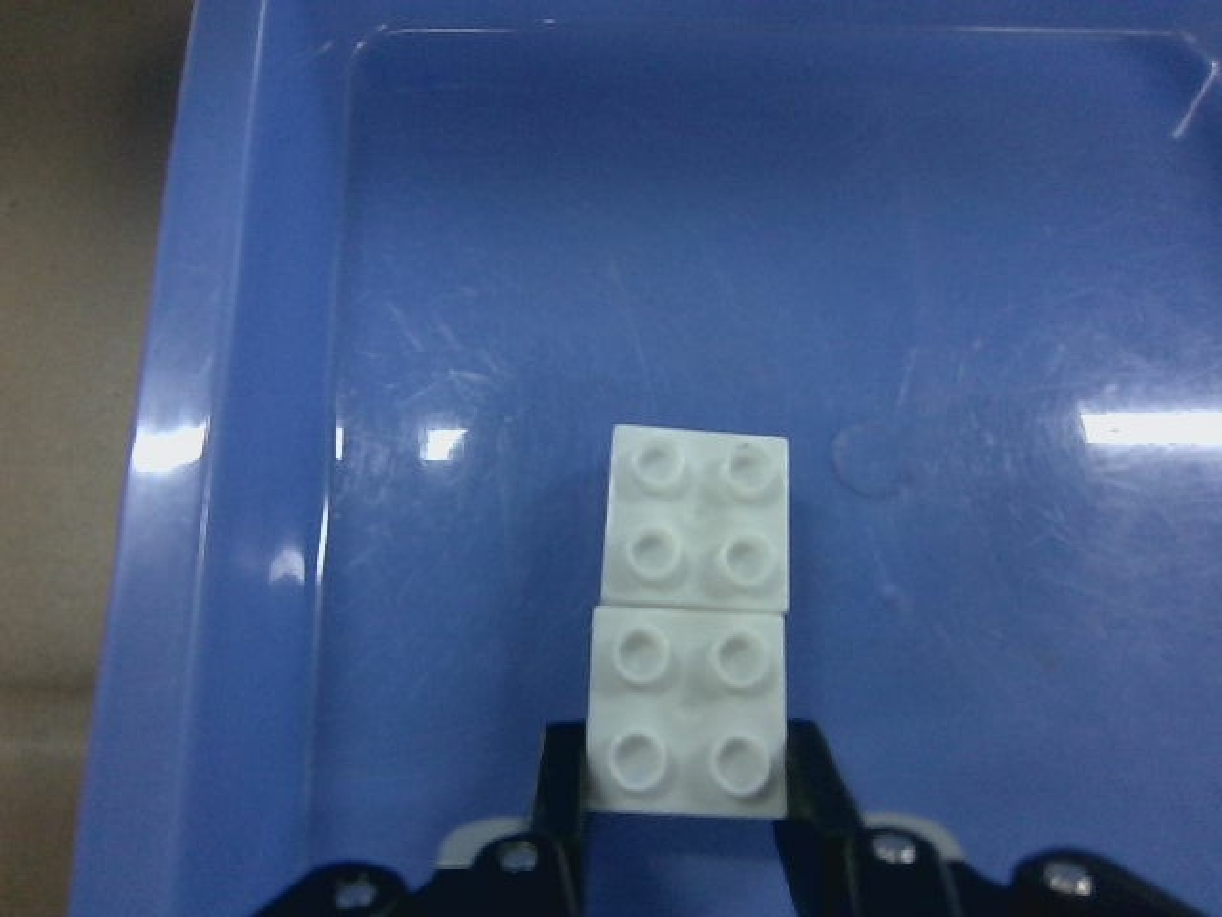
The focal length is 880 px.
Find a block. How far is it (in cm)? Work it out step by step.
Position in the image: (684, 725)
Opposite edges: (684, 812), (693, 610)
Size in the image = √((693 - 684)² + (812 - 610)²) = 202 px
Actual size ≈ 3.1 cm
Depth = focal length × actual size / size in the image = 880 × 3.1 / 202 = 13.5 cm
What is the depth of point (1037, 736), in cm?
16.2
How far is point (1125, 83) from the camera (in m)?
0.220
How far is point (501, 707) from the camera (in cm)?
15.9
